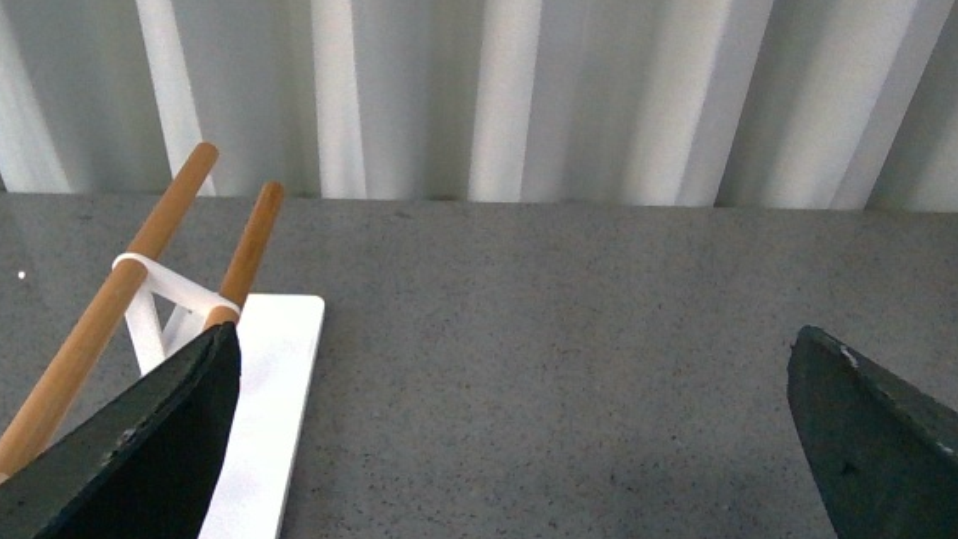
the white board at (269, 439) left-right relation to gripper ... left
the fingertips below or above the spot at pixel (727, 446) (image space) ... above
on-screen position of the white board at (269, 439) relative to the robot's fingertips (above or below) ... below
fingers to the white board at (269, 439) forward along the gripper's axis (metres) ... 0.205
